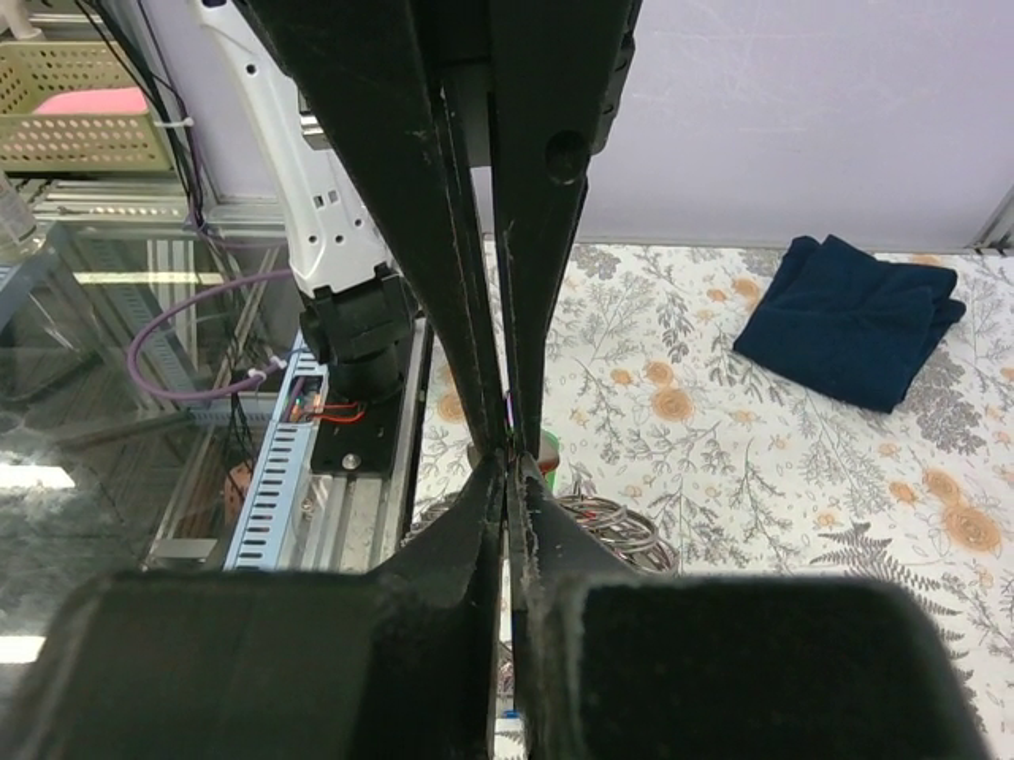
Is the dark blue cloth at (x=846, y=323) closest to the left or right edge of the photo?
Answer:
right
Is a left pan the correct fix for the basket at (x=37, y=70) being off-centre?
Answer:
yes
